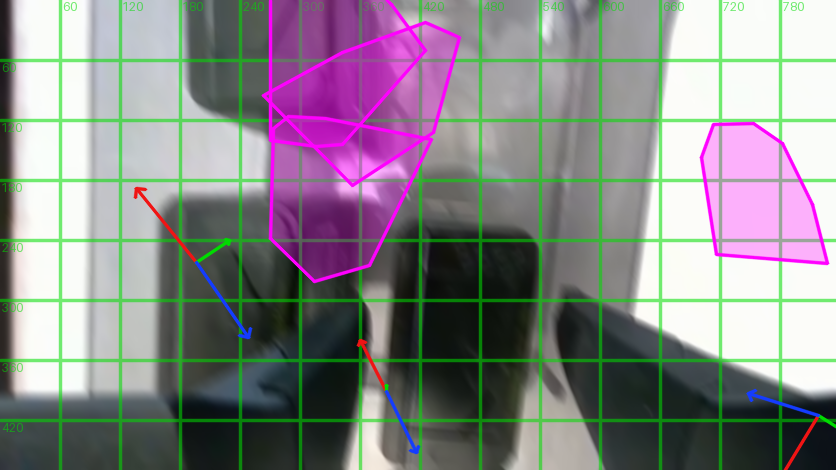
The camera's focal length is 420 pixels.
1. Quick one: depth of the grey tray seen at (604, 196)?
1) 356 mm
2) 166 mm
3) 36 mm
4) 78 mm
2)
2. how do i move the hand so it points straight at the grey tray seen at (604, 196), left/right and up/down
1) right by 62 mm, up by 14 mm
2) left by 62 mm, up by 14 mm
1)
